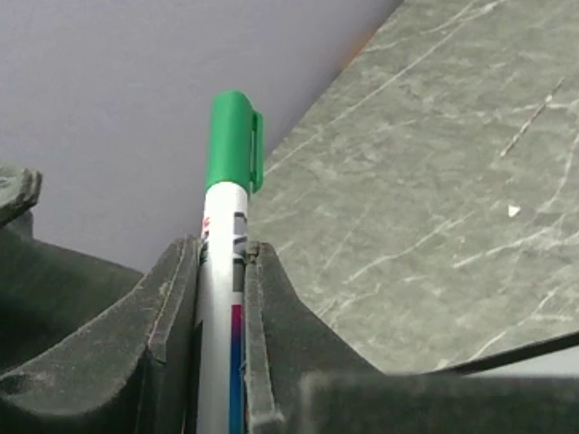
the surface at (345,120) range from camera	80 cm
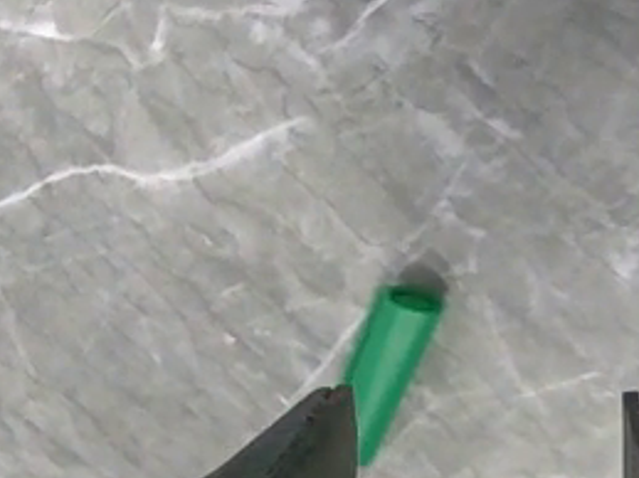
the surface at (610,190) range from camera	18 cm
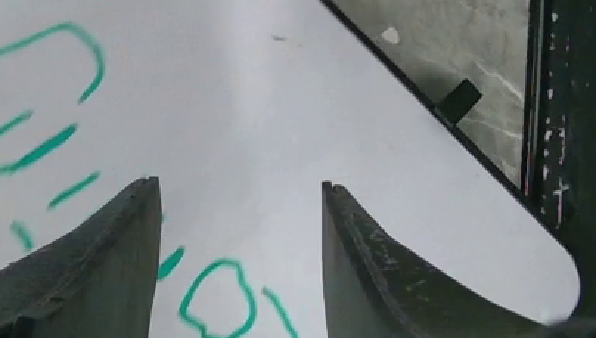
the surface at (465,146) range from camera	33 cm
